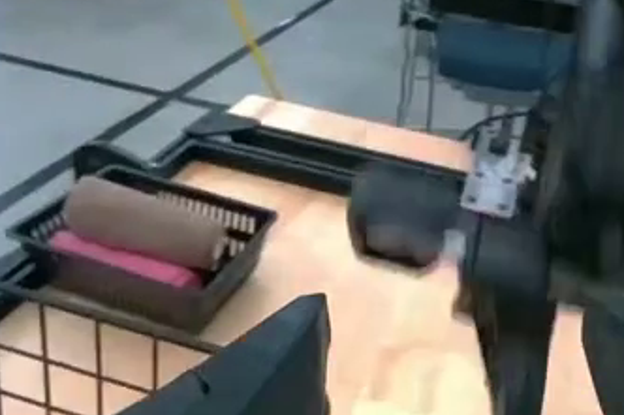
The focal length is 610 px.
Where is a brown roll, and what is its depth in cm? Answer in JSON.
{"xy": [123, 218], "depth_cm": 41.8}
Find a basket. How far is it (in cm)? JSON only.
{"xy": [181, 308], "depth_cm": 41.5}
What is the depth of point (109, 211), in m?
0.42
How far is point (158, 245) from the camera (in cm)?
41.8
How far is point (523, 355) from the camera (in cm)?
18.4
